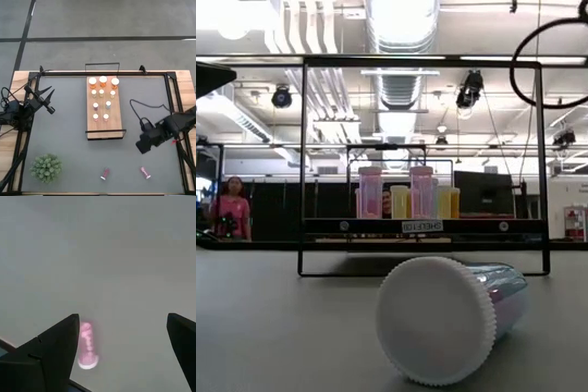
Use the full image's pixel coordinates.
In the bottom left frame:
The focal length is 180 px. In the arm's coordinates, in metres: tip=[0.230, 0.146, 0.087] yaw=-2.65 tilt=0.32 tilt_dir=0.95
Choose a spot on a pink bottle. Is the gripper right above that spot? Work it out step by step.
Pink bottle: at (86, 345)
Where the gripper would land: (146, 270)
Error right in the picture ≈ -0.070 m
Error up in the picture ≈ -0.114 m
Picture right, in the arm's axes = (cos(yaw), sin(yaw)) = (cos(-2.65), sin(-2.65)) = (-0.882, -0.472)
Picture up, in the arm's axes = (-sin(yaw), cos(yaw)) = (0.472, -0.882)
Move = error right × picture right + error up × picture up = -0.070 × (-0.882, -0.472) + (-0.114) × (0.472, -0.882) = (0.008, 0.134) m
New position = tip + move = (0.230, 0.146) + (0.008, 0.134) = (0.238, 0.280) m
Distance to move = √(0.008² + 0.134²) = 0.134 m
Lined up (within 0.02 m)? 0.134 ≥ 0.02, so no
